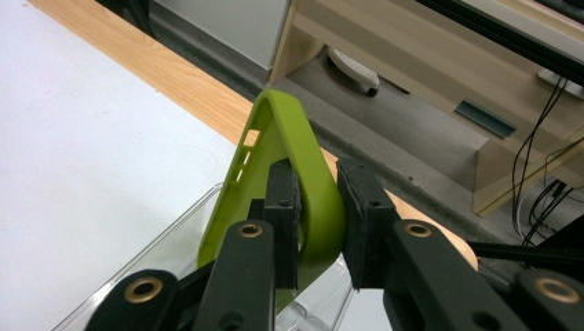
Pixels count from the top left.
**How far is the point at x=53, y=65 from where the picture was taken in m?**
About 0.31 meters.

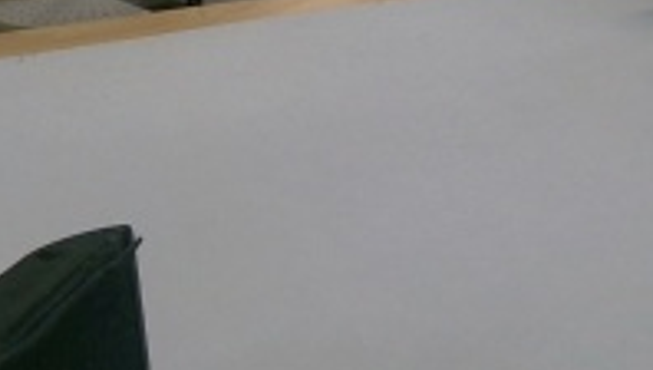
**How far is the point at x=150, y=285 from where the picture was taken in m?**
About 0.24 meters.

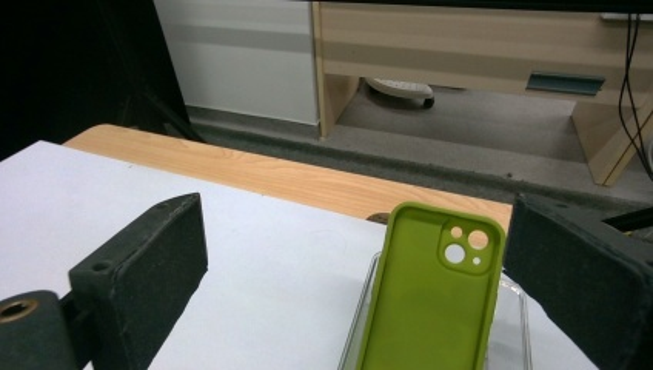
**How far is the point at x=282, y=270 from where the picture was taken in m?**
About 0.32 meters.

